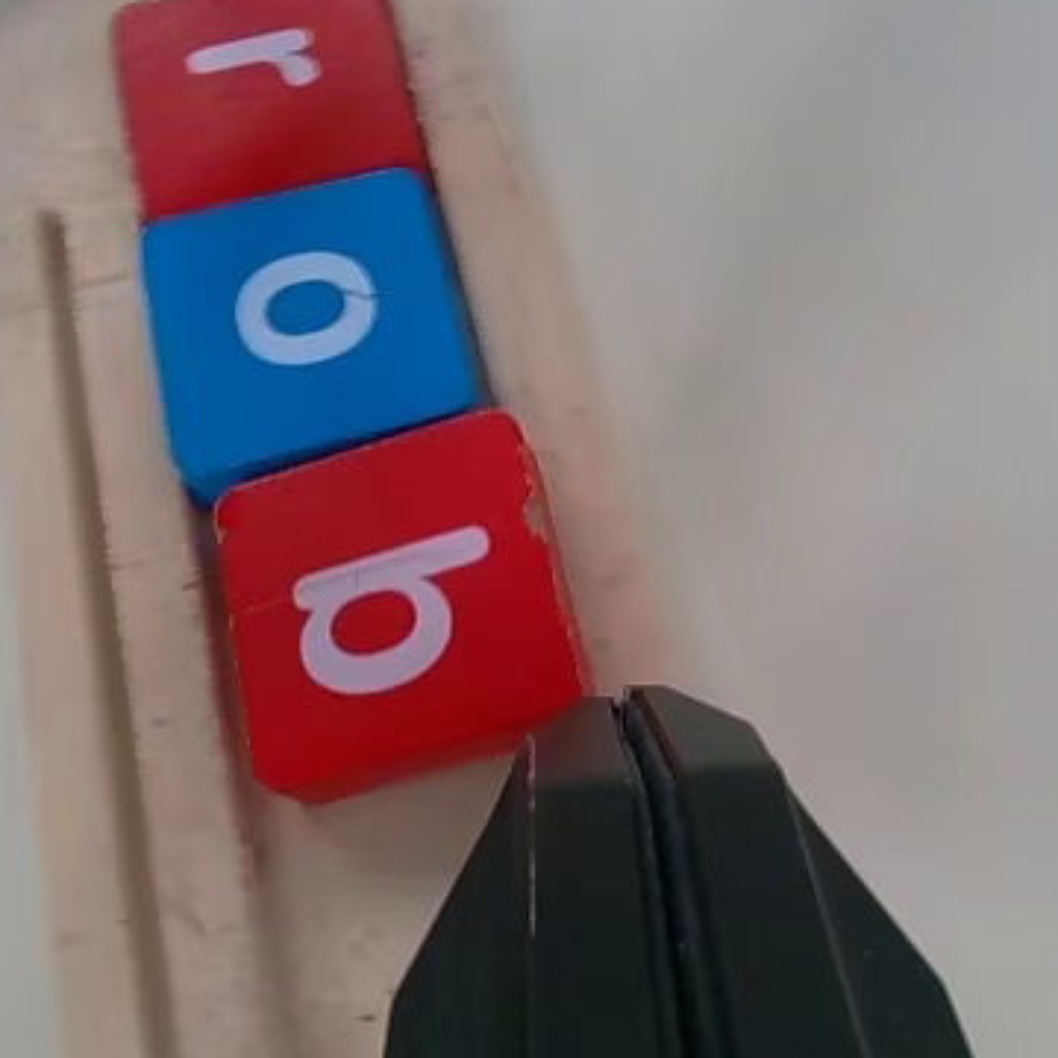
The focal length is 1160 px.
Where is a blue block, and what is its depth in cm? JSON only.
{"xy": [310, 336], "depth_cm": 11.9}
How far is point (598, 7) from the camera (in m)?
0.140
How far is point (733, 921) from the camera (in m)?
0.064
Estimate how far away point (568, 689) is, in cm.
10.4
